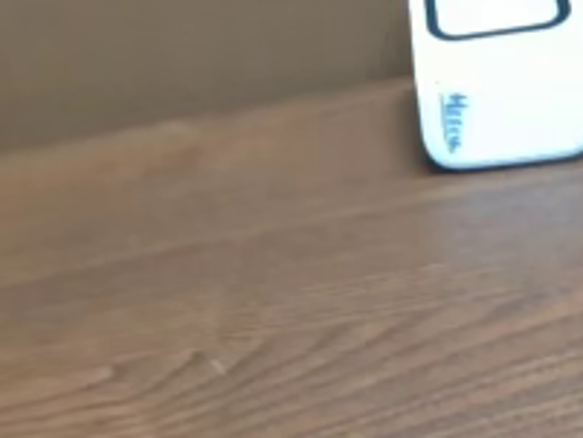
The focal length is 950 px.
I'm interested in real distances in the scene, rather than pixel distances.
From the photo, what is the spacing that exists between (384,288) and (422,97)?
0.376ft

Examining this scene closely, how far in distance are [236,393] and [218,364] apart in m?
0.021

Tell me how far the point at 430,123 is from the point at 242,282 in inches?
5.14

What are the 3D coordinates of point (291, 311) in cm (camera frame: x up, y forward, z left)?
(-4.2, 42.5, 0.0)

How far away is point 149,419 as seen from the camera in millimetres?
379

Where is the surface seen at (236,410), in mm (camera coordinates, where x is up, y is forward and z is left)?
(-76, 375, 22)

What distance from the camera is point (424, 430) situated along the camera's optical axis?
0.346 metres

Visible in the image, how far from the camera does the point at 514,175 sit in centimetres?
49.1

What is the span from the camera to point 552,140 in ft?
1.592

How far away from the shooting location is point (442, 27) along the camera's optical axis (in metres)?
0.498

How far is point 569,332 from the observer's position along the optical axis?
0.379 metres

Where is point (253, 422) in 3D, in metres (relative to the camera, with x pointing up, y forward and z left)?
(-0.079, 0.367, 0.015)

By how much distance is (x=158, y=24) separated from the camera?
0.628m

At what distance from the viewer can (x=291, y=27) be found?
62.7 cm

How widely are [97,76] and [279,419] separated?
1.166 ft

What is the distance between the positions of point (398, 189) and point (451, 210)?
0.123ft

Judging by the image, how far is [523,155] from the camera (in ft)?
1.609

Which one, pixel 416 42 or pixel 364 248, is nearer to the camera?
pixel 364 248

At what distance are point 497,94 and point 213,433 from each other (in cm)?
22.7
